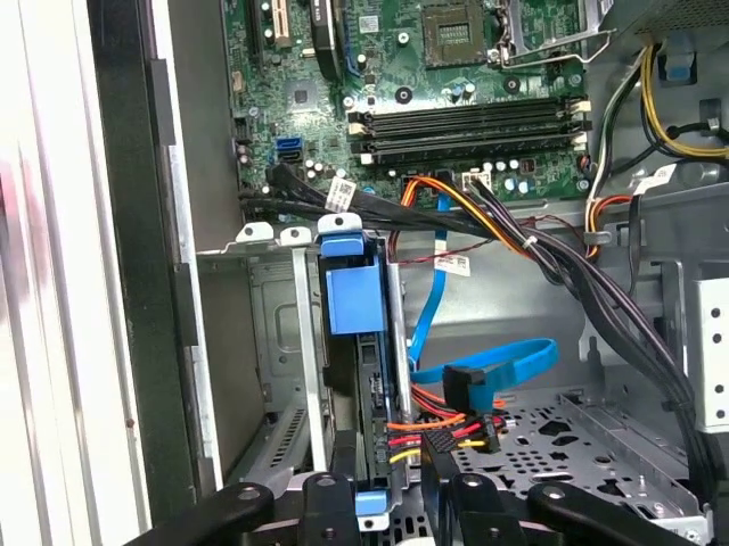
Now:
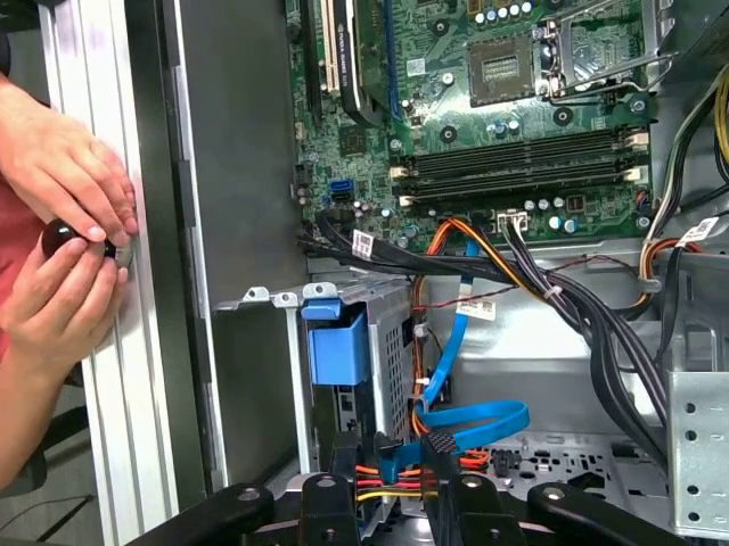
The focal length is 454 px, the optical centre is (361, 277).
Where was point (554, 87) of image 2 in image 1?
[504, 55]
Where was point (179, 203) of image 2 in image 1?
[153, 112]
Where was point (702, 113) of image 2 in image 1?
[628, 87]
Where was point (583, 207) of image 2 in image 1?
[534, 170]
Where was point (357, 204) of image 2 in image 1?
[309, 163]
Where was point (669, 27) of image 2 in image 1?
[608, 6]
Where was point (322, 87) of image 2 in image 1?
[267, 33]
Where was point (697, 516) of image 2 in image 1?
[723, 414]
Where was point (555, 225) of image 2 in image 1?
[510, 187]
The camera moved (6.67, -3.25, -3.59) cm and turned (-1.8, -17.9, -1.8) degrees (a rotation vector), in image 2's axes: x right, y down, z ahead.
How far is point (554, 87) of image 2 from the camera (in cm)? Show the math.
Same point in image 1: (504, 55)
Lens distortion: small
With the camera's turn undone = (504, 55) rotated by (1.8, 17.9, 1.8) degrees = (697, 4)
Parallax in x = 697 - 554 = 143 px
Pixels from centre = 697 - 361 = 336 px
Depth = (focal length * move right - pixels from centre * move ahead) / parallax = (454 * 6.67 - 336 * (-3.59)) / 143 = (3028.18 - (-1206.24)) / 143 = 4234.42 / 143 = 29.6 cm
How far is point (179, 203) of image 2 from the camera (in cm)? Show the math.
Same point in image 1: (153, 112)
Lens distortion: small
With the camera's turn undone = (153, 112) rotated by (1.8, 17.9, 1.8) degrees = (311, 106)
Parallax in x = 311 - 179 = 132 px
Pixels from centre = 311 - 361 = -50 px
Depth = (focal length * move right - pixels from centre * move ahead) / parallax = (454 * 6.67 - (-50) * (-3.59)) / 132 = (3028.18 - 179.5) / 132 = 2848.68 / 132 = 21.6 cm
